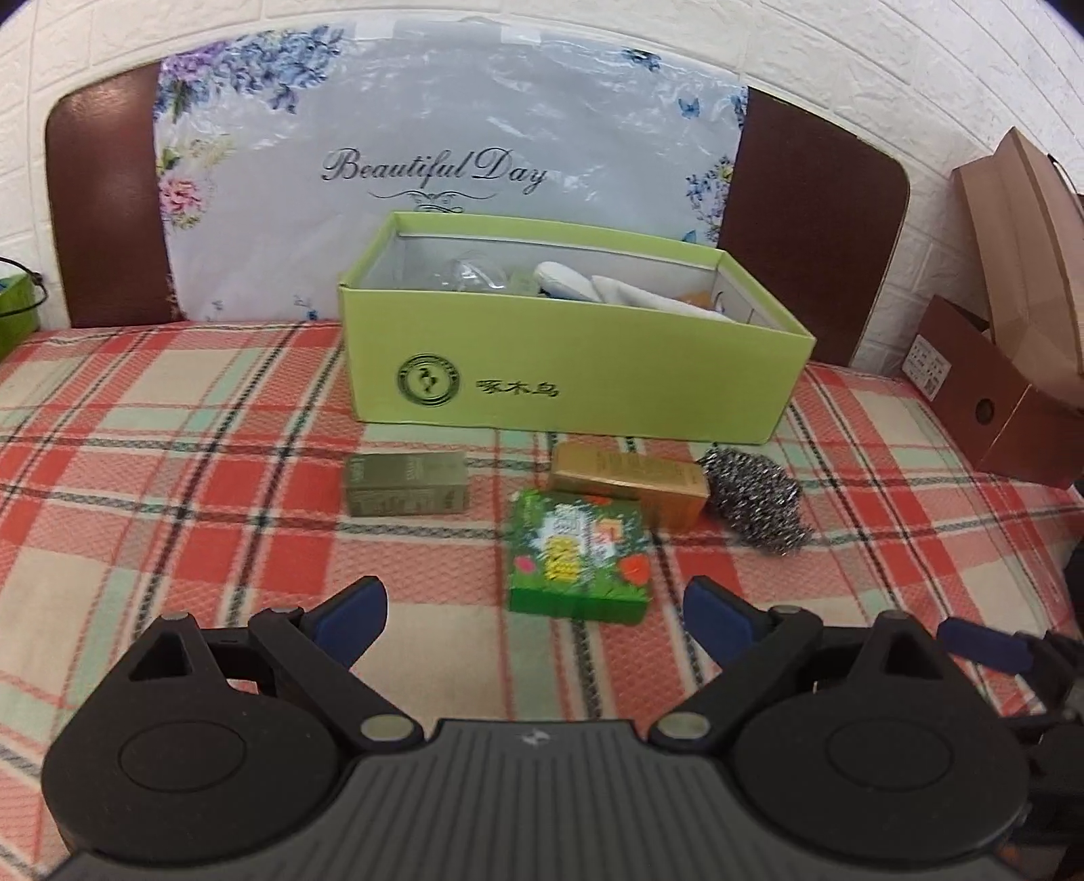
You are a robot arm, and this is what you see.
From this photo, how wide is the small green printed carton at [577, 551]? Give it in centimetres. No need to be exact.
About 6 cm, judging by the image.

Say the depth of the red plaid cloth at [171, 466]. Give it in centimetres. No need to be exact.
That's 24 cm.

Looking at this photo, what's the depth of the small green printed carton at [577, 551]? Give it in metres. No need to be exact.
Roughly 0.22 m from the viewpoint.

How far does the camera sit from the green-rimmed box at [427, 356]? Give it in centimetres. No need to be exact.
Depth: 27 cm.

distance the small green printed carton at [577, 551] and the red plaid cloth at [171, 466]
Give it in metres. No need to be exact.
They're about 0.24 m apart.

